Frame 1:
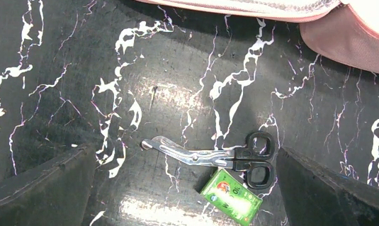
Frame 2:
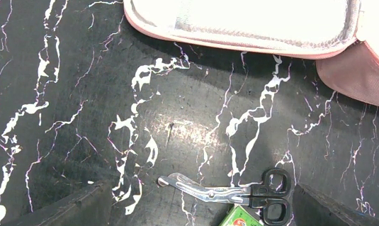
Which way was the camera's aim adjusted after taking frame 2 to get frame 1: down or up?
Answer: Down
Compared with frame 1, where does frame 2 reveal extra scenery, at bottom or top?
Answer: Top
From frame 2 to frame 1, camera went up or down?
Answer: Down
